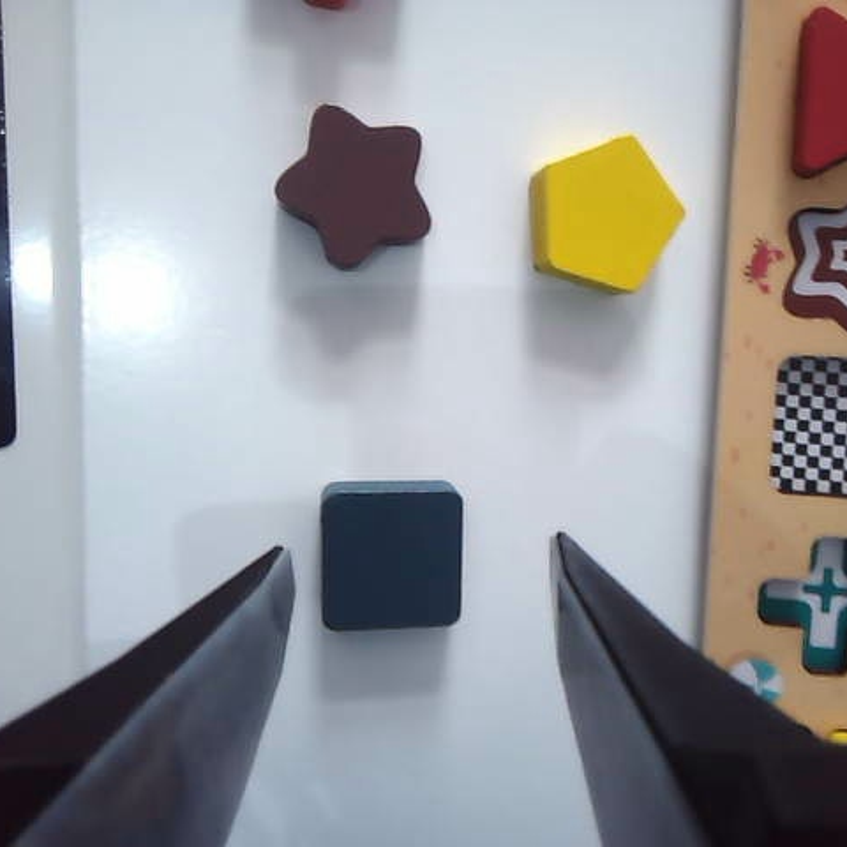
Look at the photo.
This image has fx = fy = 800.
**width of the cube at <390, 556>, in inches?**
1.3 in

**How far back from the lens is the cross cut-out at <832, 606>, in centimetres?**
21.6 cm

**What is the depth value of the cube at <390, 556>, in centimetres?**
19.1 cm

